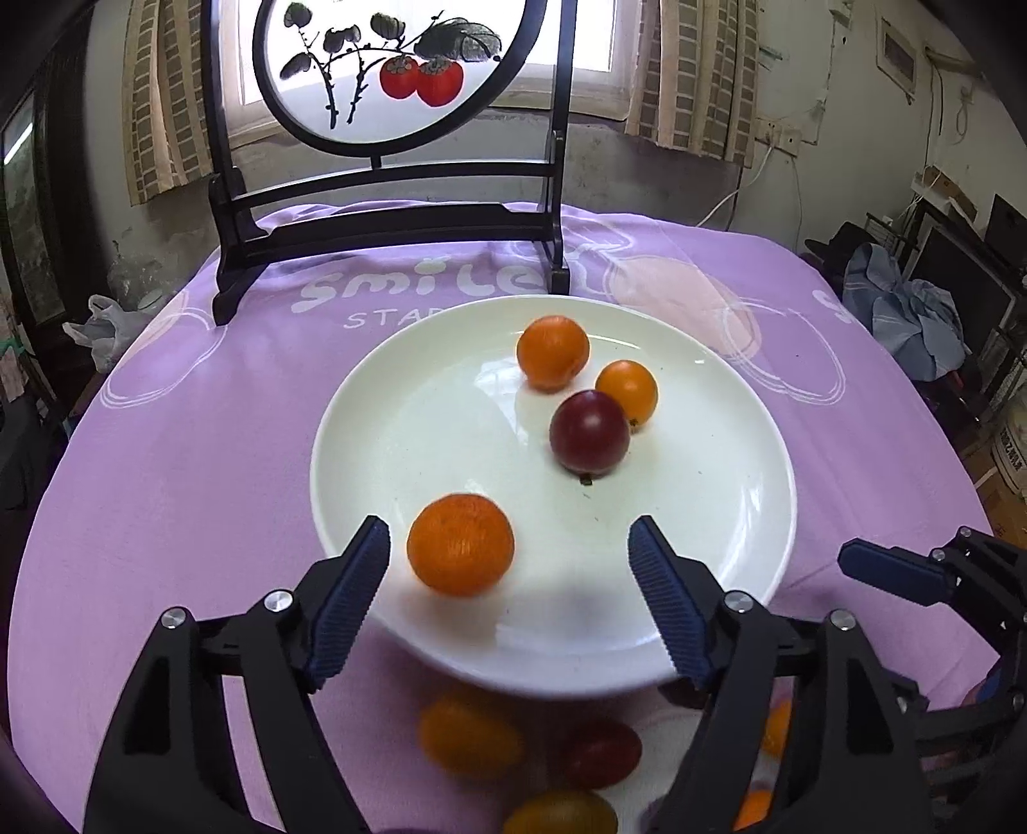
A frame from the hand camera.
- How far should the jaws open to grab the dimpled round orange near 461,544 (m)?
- approximately 0.043 m
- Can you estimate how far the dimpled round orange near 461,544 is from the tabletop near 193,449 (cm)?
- approximately 20.6 cm
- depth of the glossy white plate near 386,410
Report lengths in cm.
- approximately 22.4 cm
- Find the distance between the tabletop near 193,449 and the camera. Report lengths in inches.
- approximately 8.0 in
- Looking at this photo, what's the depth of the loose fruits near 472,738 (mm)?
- approximately 103 mm
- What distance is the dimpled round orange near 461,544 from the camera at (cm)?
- approximately 14.3 cm
